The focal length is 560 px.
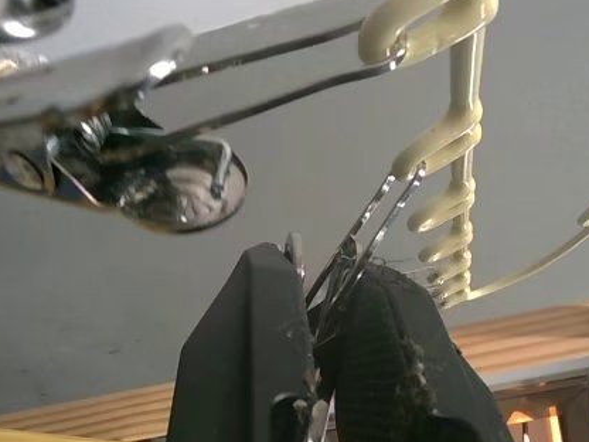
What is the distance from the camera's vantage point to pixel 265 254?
0.085 meters

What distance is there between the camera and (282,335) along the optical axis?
6.8 cm

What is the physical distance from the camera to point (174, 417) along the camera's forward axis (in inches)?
2.64

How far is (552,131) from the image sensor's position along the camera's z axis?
27.30 inches

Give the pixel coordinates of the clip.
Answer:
[346, 274]

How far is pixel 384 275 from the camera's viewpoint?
0.085 m

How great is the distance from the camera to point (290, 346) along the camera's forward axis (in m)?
0.067

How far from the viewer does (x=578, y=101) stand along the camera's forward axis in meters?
0.687

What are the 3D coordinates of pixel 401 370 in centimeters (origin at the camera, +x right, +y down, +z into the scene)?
(1.3, 1.8, 6.9)

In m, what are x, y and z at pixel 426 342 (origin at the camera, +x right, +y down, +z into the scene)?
(0.017, 0.016, 0.072)

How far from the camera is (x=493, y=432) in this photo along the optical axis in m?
0.065
